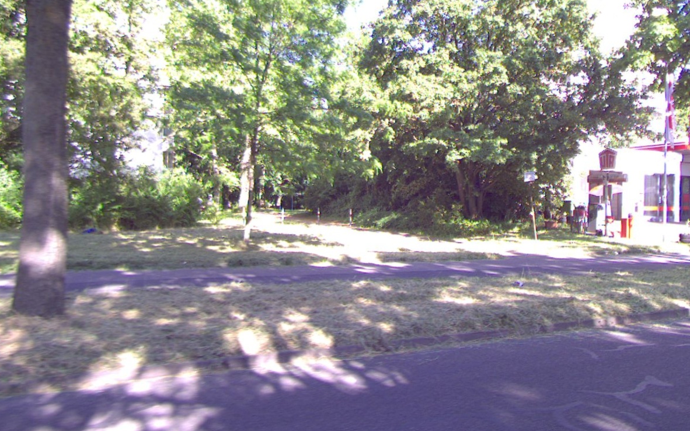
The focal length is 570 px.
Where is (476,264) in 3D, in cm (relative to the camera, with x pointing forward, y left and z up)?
(1319, -307, -109)

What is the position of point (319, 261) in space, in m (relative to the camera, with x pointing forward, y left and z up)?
(13.43, 0.58, -1.02)

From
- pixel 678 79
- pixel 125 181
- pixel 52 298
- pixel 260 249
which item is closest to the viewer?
pixel 52 298

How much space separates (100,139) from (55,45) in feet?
54.3

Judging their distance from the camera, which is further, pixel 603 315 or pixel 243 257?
pixel 243 257

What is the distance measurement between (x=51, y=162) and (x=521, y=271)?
29.2 feet

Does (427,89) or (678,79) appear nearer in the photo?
(678,79)

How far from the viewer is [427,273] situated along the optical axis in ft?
38.5

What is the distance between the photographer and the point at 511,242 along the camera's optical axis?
18.6 metres

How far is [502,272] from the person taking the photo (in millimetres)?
11823

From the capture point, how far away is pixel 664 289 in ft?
30.9

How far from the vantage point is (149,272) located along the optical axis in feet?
36.9

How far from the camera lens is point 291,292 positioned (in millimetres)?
8472

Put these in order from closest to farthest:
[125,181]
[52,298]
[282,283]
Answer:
1. [52,298]
2. [282,283]
3. [125,181]

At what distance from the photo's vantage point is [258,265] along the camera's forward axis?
1256 centimetres

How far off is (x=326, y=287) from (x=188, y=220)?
800 inches

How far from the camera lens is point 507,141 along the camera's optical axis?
2183 cm

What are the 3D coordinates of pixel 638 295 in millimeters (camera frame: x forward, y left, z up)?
(8699, -4597, -1209)

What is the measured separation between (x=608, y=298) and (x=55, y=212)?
300 inches

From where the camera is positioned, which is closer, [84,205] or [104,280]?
[104,280]

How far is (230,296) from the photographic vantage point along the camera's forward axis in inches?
324

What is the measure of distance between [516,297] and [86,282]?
7034 mm

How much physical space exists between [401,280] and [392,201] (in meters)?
25.0
